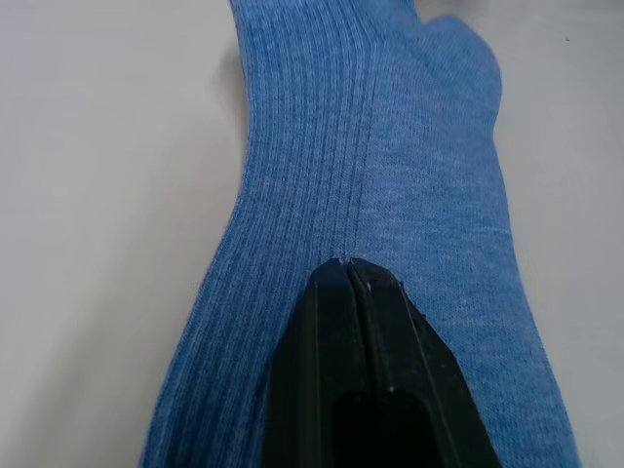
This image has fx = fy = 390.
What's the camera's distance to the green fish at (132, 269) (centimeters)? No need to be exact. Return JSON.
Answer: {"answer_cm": null}
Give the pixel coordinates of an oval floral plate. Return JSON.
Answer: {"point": null}
